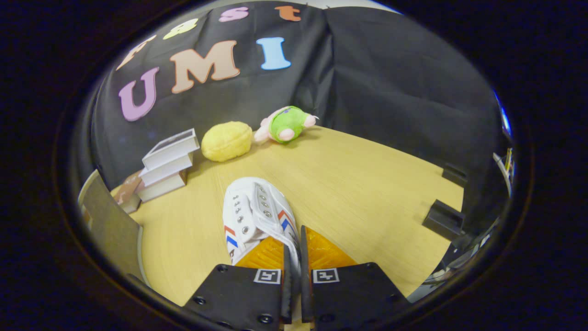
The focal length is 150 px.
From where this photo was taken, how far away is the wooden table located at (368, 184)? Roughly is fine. 11 inches
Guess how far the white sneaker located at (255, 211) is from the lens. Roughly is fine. 6 inches
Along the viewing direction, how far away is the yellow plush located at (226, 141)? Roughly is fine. 16 inches
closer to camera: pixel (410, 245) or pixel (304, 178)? pixel (410, 245)
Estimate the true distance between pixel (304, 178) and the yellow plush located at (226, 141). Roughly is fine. 10 inches
